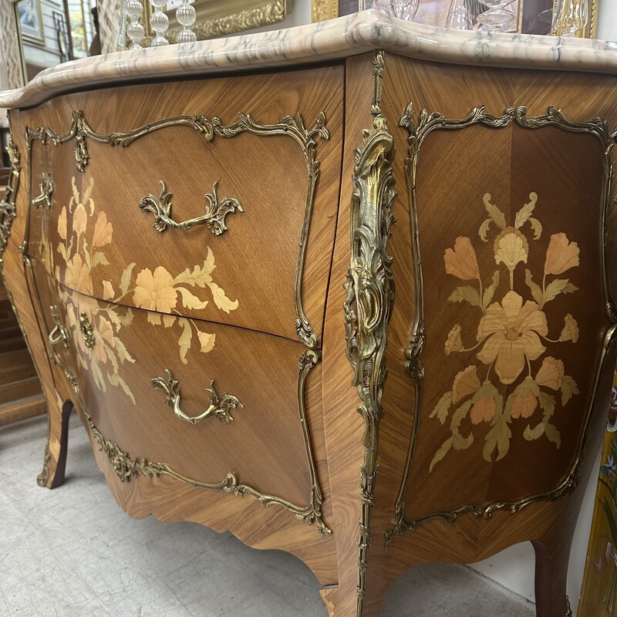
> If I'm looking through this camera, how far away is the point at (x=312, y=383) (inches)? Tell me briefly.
Seen from the camera, the point at (x=312, y=383) lies at a depth of 49.9 in.
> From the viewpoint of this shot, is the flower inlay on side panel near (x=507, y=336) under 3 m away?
yes
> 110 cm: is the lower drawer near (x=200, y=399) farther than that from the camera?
yes
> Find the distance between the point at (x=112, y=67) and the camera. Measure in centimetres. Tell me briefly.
The point at (x=112, y=67) sits 132.0 cm from the camera.
